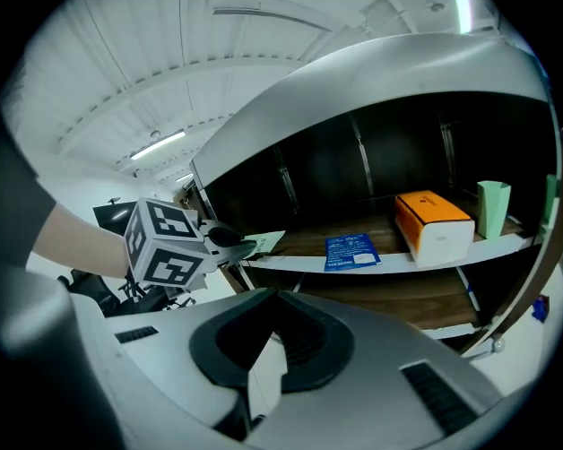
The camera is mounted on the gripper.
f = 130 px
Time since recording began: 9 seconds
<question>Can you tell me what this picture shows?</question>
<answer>A gripper's view of a shelf holding a few packaged items, with an arm and a patterned cube to the left under a white ceiling.</answer>
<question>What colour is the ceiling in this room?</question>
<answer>The ceiling is white.</answer>
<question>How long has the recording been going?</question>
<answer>9 seconds</answer>
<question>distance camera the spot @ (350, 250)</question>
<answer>24.6cm</answer>
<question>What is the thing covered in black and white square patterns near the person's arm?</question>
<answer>It is a cube with black and white marker patterns on its faces.</answer>
